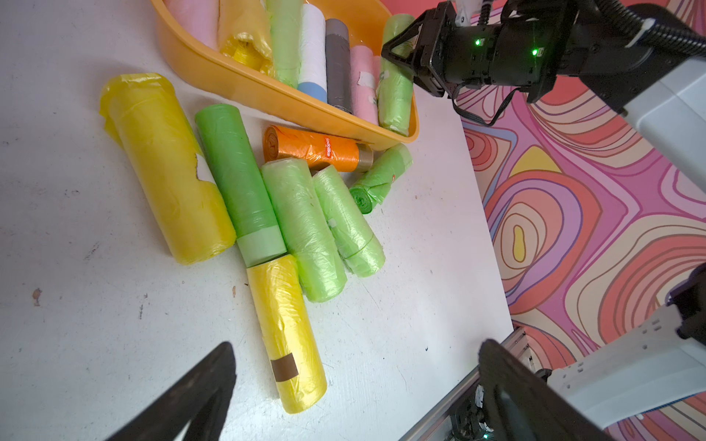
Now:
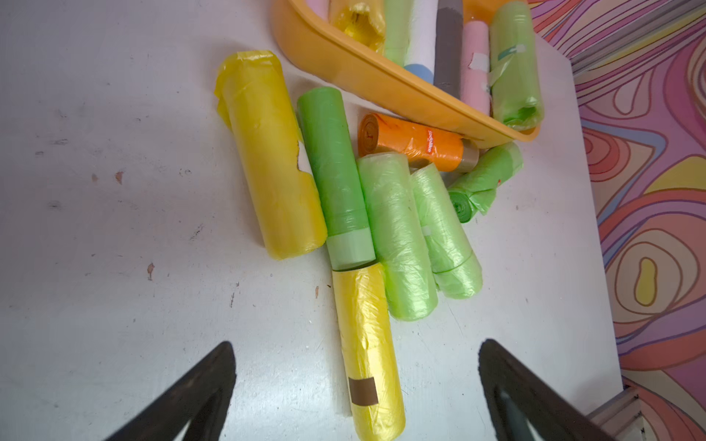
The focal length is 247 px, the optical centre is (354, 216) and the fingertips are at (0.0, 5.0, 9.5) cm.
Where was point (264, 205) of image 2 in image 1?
[165, 215]
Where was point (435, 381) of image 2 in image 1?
[358, 352]
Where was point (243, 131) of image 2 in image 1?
[135, 148]
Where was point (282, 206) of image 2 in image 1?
[184, 215]
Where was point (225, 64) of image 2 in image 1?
[109, 86]
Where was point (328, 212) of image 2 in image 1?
[235, 215]
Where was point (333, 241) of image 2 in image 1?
[243, 241]
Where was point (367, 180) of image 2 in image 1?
[271, 184]
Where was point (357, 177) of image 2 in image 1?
[261, 182]
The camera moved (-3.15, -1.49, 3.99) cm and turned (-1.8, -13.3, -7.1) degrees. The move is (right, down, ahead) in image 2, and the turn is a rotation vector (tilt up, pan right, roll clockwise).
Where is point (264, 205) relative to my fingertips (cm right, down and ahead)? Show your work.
Same point in image 1: (165, 215)
Lens distortion: small, but non-square pixels can throw off triangulation
Estimated depth ≈ 17.8 cm
Right of the camera = (x - centre x) × depth / focal length = (264 - 354) × 17.8 / 247 = -6.5 cm
Down from the camera = (y - centre y) × depth / focal length = (205 - 216) × 17.8 / 247 = -0.8 cm
From the fingertips = (right, down, depth) - fingertips = (-6.5, -0.8, 17.8) - (0.0, 5.0, 9.5) = (-6.5, -5.8, 8.3) cm
Between the fingers? no
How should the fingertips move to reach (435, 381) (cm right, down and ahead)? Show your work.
Same point in image 1: (358, 352)
Lens distortion: small
Without the rotation = (358, 352) rotated by (1.8, 13.3, 7.1) degrees = (399, 348)
Shift in x = 399 - 435 = -36 px
Pixels from centre = 399 - 354 = 45 px
Depth = (focal length × move right - pixels from centre × move ahead) / shift = (247 × (-3.15) - 45 × 3.99) / (-36) = (-778.05 - 179.55) / (-36) = -957.6 / (-36) = 26.6 cm
Right of the camera ≈ 8.8 cm
Down from the camera ≈ 16.7 cm
From the fingertips = (right, down, depth) - fingertips = (8.8, 16.7, 26.6) - (0.0, 5.0, 9.5) = (8.8, 11.7, 17.1) cm
Between the fingers? no
